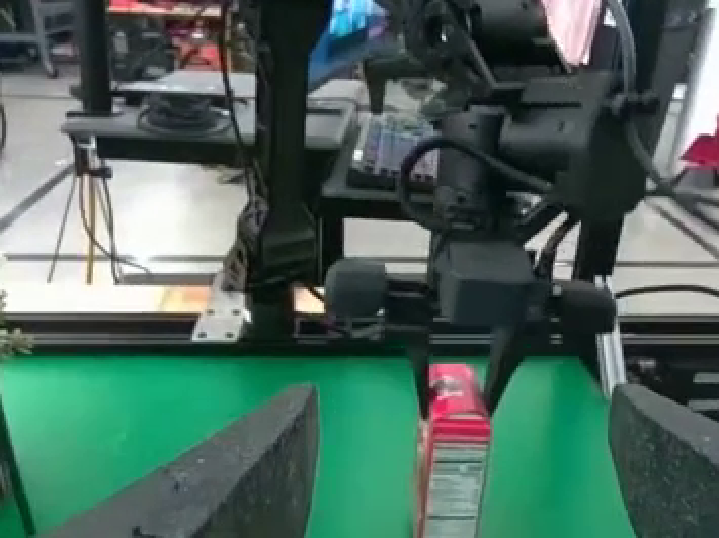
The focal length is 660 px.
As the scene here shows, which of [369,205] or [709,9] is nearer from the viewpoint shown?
[369,205]

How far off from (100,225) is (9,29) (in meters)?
4.913

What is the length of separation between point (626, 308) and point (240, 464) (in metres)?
0.851

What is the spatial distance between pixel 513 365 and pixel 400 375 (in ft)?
0.961

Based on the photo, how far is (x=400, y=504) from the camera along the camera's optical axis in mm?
536

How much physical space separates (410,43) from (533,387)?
1.382 ft

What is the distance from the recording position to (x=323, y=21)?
597 millimetres

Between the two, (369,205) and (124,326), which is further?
(369,205)

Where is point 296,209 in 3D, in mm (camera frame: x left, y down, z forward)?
(62, -60, 683)

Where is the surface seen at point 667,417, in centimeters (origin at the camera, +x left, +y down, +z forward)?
(-4.2, 2.0, 8.6)

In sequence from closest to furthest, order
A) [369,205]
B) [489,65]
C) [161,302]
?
[489,65], [161,302], [369,205]

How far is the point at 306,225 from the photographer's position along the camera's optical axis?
69.7cm

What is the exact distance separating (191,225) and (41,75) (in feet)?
10.707

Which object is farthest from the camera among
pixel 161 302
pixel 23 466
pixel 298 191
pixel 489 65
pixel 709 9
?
pixel 709 9

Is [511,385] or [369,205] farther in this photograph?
[369,205]

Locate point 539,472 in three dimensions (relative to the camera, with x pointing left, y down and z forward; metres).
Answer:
(-0.163, 0.183, 0.572)

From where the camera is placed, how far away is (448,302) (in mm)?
372

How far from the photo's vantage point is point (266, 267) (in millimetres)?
701

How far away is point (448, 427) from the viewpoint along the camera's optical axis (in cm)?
41.9

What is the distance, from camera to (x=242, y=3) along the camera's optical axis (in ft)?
1.875

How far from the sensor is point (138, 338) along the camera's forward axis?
746 mm

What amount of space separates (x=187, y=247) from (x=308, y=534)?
2.768 metres

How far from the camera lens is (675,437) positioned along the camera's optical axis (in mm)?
81
